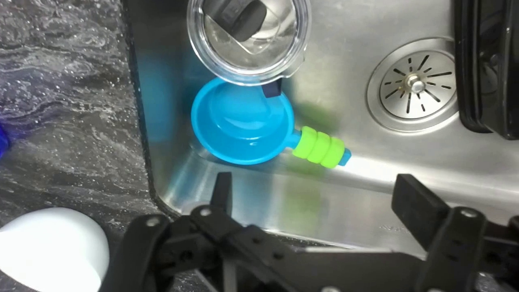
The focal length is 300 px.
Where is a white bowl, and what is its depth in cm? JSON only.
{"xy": [52, 247], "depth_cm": 28.8}
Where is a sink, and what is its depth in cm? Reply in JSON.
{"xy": [332, 207], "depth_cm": 37.7}
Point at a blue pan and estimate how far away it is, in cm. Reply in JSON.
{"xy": [243, 121], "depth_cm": 38.9}
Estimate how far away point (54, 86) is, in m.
0.231
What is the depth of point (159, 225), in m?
0.105
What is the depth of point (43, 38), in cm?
20.8
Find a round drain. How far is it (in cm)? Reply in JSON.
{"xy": [413, 87], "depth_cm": 34.6}
